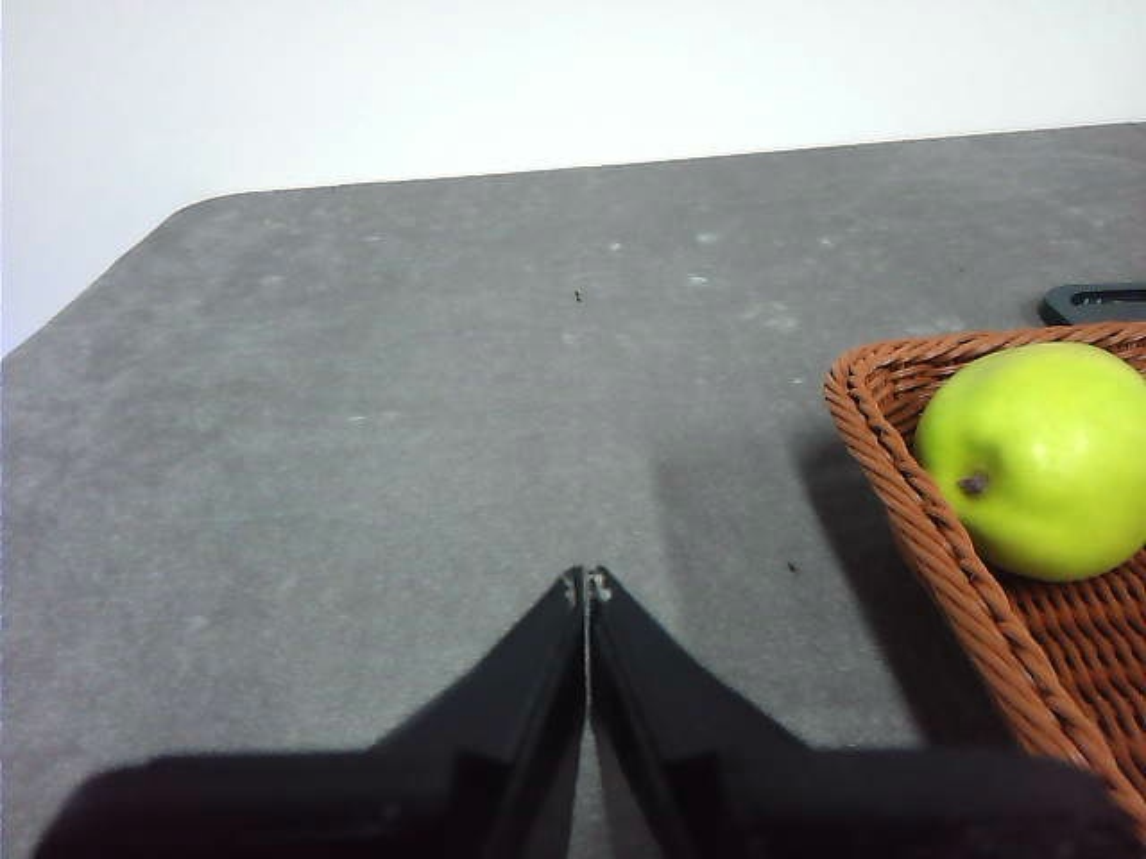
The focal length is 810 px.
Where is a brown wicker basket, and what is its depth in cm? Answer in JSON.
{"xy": [930, 537], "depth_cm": 21.2}
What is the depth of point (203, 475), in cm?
36.8
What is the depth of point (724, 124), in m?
0.708
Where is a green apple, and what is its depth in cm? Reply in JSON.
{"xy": [1041, 457], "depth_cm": 22.7}
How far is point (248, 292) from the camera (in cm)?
54.0
